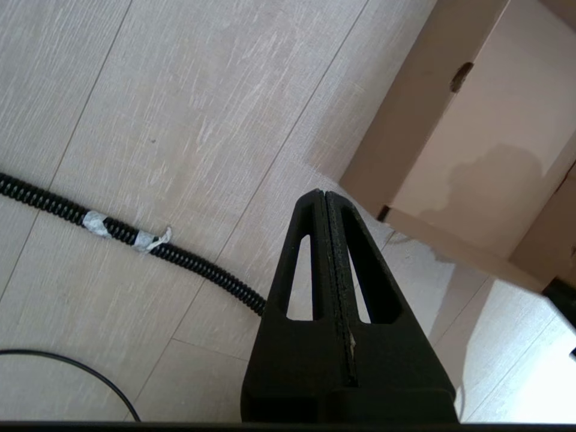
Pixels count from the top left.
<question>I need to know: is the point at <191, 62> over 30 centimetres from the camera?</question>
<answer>Yes</answer>
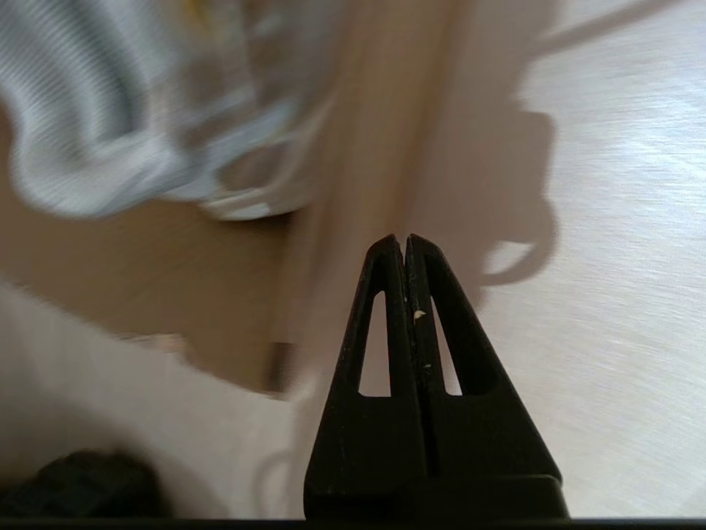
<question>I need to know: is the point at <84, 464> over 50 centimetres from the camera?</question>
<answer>No</answer>
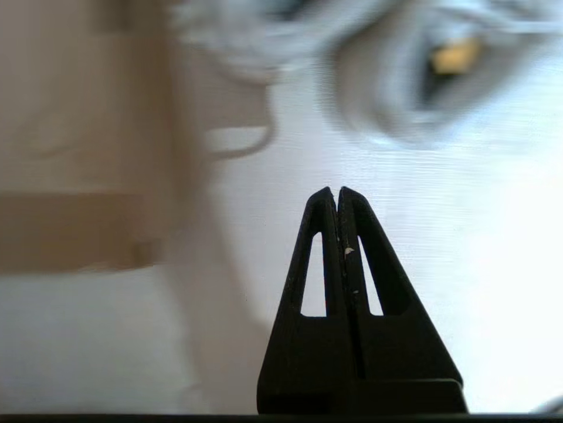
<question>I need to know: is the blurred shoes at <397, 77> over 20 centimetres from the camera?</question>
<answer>Yes</answer>
